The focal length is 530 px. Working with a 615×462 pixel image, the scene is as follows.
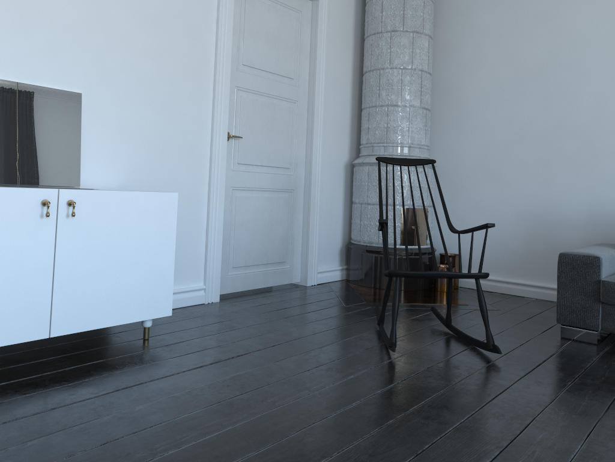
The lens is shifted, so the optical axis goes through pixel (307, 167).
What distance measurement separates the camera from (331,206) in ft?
15.0

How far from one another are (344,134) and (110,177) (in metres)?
2.26

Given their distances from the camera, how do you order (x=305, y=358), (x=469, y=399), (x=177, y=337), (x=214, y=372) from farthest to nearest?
(x=177, y=337), (x=305, y=358), (x=214, y=372), (x=469, y=399)

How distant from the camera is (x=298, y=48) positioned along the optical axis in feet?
14.1

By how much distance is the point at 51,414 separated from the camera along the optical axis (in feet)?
5.69

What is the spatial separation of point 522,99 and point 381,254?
171cm

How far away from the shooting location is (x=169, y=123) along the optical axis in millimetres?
3283

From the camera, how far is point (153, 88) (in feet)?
10.5

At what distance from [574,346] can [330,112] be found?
8.35 ft

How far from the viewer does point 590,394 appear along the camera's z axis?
211 centimetres

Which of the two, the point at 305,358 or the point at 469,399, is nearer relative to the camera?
the point at 469,399

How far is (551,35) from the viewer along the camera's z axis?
421 cm

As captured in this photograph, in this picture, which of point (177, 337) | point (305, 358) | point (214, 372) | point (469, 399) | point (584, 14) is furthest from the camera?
point (584, 14)

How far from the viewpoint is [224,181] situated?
3.59 m

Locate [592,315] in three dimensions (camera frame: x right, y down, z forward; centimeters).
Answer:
(155, 80, 287)

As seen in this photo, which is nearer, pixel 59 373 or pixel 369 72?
pixel 59 373

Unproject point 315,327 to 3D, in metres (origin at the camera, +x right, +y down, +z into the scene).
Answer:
(0.05, 0.90, 2.98)

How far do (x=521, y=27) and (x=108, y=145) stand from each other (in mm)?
3359

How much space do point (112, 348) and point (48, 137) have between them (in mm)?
1096

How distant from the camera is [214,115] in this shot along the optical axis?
3526 millimetres

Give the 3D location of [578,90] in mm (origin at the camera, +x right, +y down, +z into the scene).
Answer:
(2077, -591, 4050)

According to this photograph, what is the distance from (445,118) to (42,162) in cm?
334

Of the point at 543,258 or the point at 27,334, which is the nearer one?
the point at 27,334
